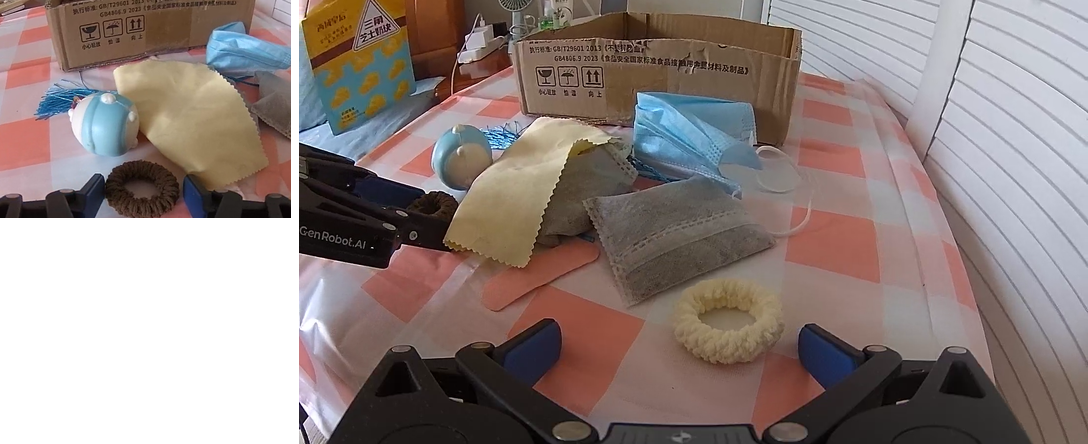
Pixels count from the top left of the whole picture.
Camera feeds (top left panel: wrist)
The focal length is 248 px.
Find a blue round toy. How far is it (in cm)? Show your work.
Pixel: (105, 127)
Edges: (96, 92), (115, 156)
Size in the image = √((115 − 96)² + (156 − 92)²) = 67 px
Real size ≈ 4.5 cm
Depth = focal length × real size / size in the image = 248 × 4.5 / 67 = 16.7 cm
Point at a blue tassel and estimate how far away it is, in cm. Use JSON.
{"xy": [55, 99], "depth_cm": 22.5}
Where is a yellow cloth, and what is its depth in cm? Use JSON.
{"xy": [197, 124], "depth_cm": 16.8}
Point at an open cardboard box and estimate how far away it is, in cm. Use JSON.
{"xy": [147, 14], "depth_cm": 24.0}
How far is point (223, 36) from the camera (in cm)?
21.9
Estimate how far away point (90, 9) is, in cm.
21.6
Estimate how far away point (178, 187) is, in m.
0.160
